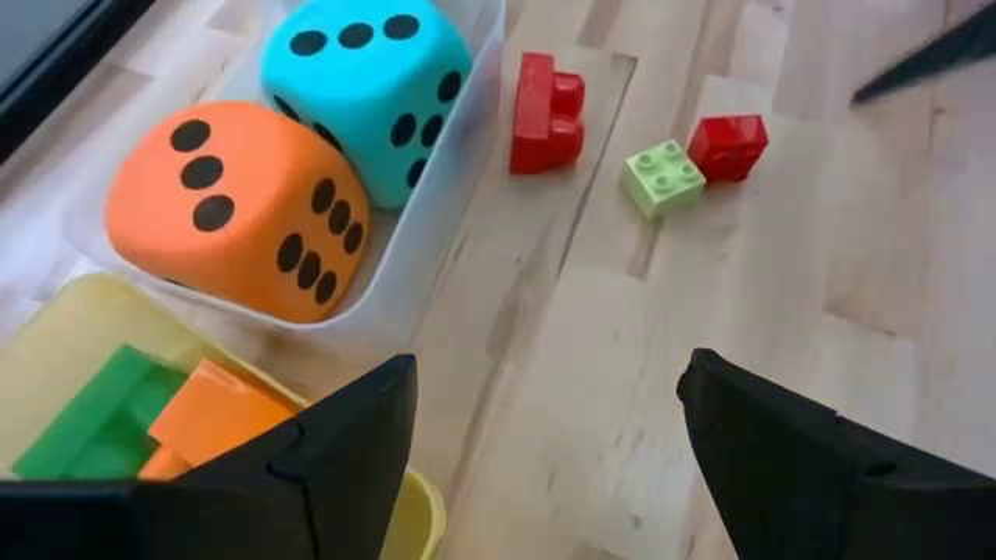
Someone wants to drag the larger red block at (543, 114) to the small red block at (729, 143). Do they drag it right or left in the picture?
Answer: Right
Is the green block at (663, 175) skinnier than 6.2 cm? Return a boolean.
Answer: True
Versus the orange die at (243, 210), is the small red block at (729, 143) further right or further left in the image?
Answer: Right
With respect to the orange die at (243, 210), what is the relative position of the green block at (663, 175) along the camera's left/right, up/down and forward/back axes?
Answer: Right by 18.4 cm, up by 2.9 cm, forward by 7.1 cm
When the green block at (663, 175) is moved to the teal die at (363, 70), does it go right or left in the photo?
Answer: Left
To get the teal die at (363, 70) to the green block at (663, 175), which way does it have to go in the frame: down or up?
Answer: Down
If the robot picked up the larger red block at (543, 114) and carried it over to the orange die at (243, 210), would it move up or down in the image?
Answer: Down
